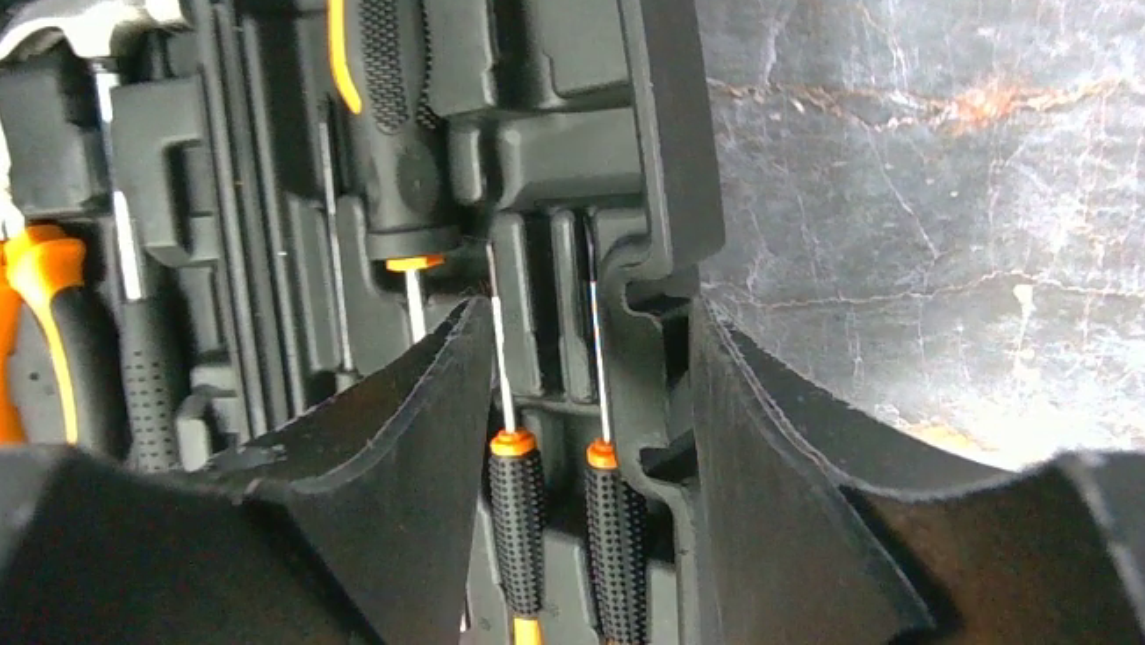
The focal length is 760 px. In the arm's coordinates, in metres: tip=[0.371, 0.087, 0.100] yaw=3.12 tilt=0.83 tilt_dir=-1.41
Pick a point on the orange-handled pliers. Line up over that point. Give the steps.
Orange-handled pliers: pixel (20, 262)
Spot straight below the gripper: (607, 295)
Error right in the image ≈ -0.204 m
Error up in the image ≈ -0.001 m
Image right, in the arm's axes = (cos(yaw), sin(yaw)) = (cos(3.12), sin(3.12)) = (-1.000, 0.022)
Image up, in the arm's axes = (-sin(yaw), cos(yaw)) = (-0.022, -1.000)
Move = error right × image right + error up × image up = -0.204 × (-1.000, 0.022) + (-0.001) × (-0.022, -1.000) = (0.204, -0.003) m
Goal = tip + move = (0.371, 0.087) + (0.204, -0.003) = (0.575, 0.084) m
Distance to move = √(0.204² + (-0.003)²) = 0.204 m
Lined up before the move (within 0.02 m)? 0.204 ≥ 0.02, so no
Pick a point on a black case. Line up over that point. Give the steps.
Black case: pixel (568, 74)
Spot straight below the gripper: (607, 295)
Error right in the image ≈ -0.010 m
Error up in the image ≈ 0.050 m
Image right, in the arm's axes = (cos(yaw), sin(yaw)) = (cos(3.12), sin(3.12)) = (-1.000, 0.022)
Image up, in the arm's axes = (-sin(yaw), cos(yaw)) = (-0.022, -1.000)
Move = error right × image right + error up × image up = -0.010 × (-1.000, 0.022) + 0.050 × (-0.022, -1.000) = (0.009, -0.050) m
Goal = tip + move = (0.371, 0.087) + (0.009, -0.050) = (0.380, 0.037) m
Distance to move = √(0.009² + (-0.050)²) = 0.051 m
Lined up before the move (within 0.02 m)? 0.051 ≥ 0.02, so no
